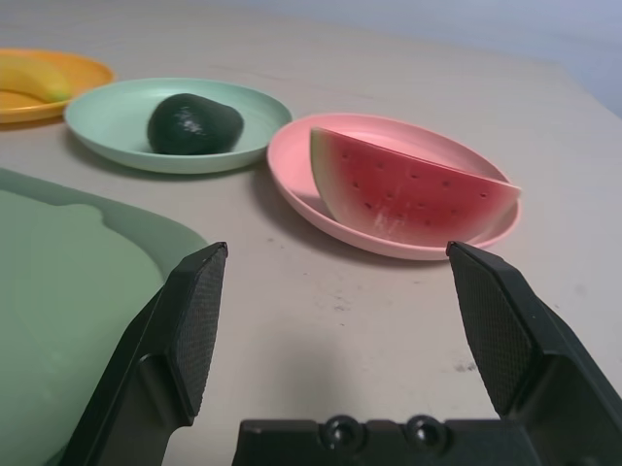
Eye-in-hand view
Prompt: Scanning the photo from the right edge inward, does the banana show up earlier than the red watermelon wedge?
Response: no

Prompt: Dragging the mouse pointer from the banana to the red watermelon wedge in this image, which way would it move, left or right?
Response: right

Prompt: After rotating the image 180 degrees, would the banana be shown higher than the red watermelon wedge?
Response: no

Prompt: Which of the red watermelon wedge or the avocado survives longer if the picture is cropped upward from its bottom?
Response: the avocado

